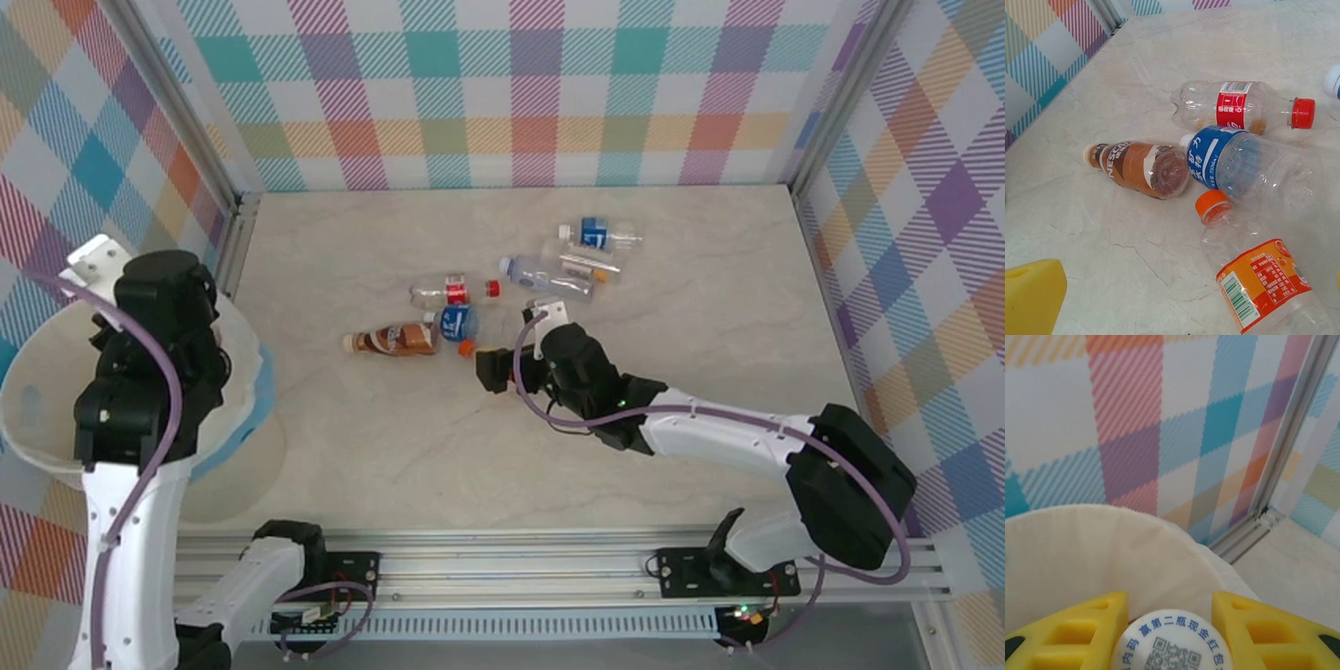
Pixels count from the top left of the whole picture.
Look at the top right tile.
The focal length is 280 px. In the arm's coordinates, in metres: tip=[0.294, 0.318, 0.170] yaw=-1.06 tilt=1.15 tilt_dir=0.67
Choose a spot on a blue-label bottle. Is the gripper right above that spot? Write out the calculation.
Blue-label bottle: at (1245, 167)
Spot straight below the gripper: (1255, 321)
Offset right in the picture ≈ 0.009 m (measured in the arm's xy plane; from this camera angle, the point appears left of the landing spot)
Offset up in the picture ≈ 0.111 m
Picture right, in the arm's axes = (cos(yaw), sin(yaw)) = (cos(-1.06), sin(-1.06)) = (0.489, -0.872)
Picture up, in the arm's axes = (-sin(yaw), cos(yaw)) = (0.872, 0.489)
Move = offset right * picture right + offset up * picture up = 0.009 * (0.489, -0.872) + 0.111 * (0.872, 0.489) = (0.101, 0.046) m
Goal = tip + move = (0.294, 0.318) + (0.101, 0.046) = (0.395, 0.364) m
Length of the move = sqrt(0.101^2 + 0.046^2) = 0.111 m
Lined up (within 0.02 m)? 0.111 >= 0.02, so no
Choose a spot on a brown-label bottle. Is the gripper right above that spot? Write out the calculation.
Brown-label bottle: at (1140, 167)
Spot straight below the gripper: (1255, 321)
Offset right in the picture ≈ -0.092 m
Offset up in the picture ≈ 0.136 m
Picture right, in the arm's axes = (cos(yaw), sin(yaw)) = (cos(-1.06), sin(-1.06)) = (0.489, -0.872)
Picture up, in the arm's axes = (-sin(yaw), cos(yaw)) = (0.872, 0.489)
Move = offset right * picture right + offset up * picture up = -0.092 * (0.489, -0.872) + 0.136 * (0.872, 0.489) = (0.074, 0.147) m
Goal = tip + move = (0.294, 0.318) + (0.074, 0.147) = (0.368, 0.465) m
Length of the move = sqrt(0.074^2 + 0.147^2) = 0.165 m
Lined up (within 0.02 m)? 0.165 >= 0.02, so no
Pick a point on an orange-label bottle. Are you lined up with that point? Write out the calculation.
Orange-label bottle: at (1263, 280)
Spot straight below the gripper: (1255, 321)
Offset right in the picture ≈ 0.010 m
Offset up in the picture ≈ 0.023 m
Picture right, in the arm's axes = (cos(yaw), sin(yaw)) = (cos(-1.06), sin(-1.06)) = (0.489, -0.872)
Picture up, in the arm's axes = (-sin(yaw), cos(yaw)) = (0.872, 0.489)
Move = offset right * picture right + offset up * picture up = 0.010 * (0.489, -0.872) + 0.023 * (0.872, 0.489) = (0.025, 0.003) m
Goal = tip + move = (0.294, 0.318) + (0.025, 0.003) = (0.319, 0.321) m
Length of the move = sqrt(0.025^2 + 0.003^2) = 0.025 m
Lined up (within 0.02 m)? 0.025 >= 0.02, so no
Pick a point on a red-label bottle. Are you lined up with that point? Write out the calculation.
Red-label bottle: at (1245, 108)
Spot straight below the gripper: (1255, 321)
Offset right in the picture ≈ 0.016 m (measured in the arm's xy plane; from this camera angle, the point appears left of the landing spot)
Offset up in the picture ≈ 0.188 m
Picture right, in the arm's axes = (cos(yaw), sin(yaw)) = (cos(-1.06), sin(-1.06)) = (0.489, -0.872)
Picture up, in the arm's axes = (-sin(yaw), cos(yaw)) = (0.872, 0.489)
Move = offset right * picture right + offset up * picture up = 0.016 * (0.489, -0.872) + 0.188 * (0.872, 0.489) = (0.172, 0.078) m
Goal = tip + move = (0.294, 0.318) + (0.172, 0.078) = (0.466, 0.396) m
Length of the move = sqrt(0.172^2 + 0.078^2) = 0.189 m
Lined up (within 0.02 m)? 0.189 >= 0.02, so no
